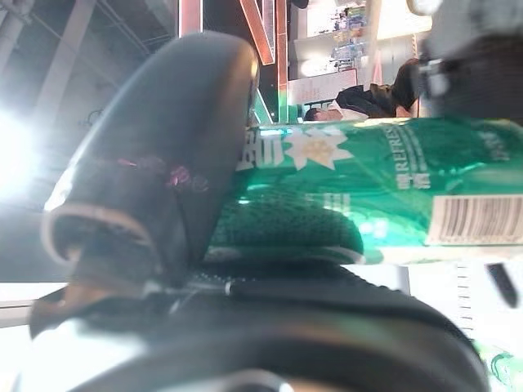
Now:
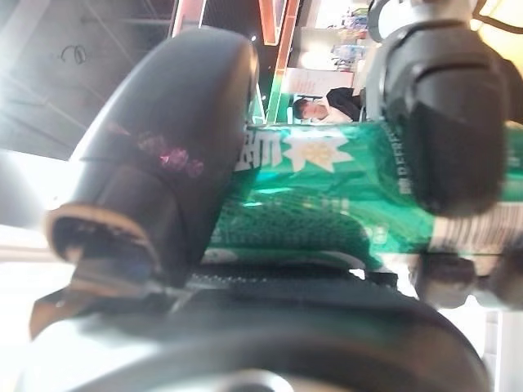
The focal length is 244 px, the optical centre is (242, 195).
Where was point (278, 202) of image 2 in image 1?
moved
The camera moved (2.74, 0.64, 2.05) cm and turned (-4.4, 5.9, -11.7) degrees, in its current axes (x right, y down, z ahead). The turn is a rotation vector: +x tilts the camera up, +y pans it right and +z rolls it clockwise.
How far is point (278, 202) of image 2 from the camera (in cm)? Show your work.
Same point in image 1: it moved, so can't triangulate
Depth by eye ≈ 7.3 cm
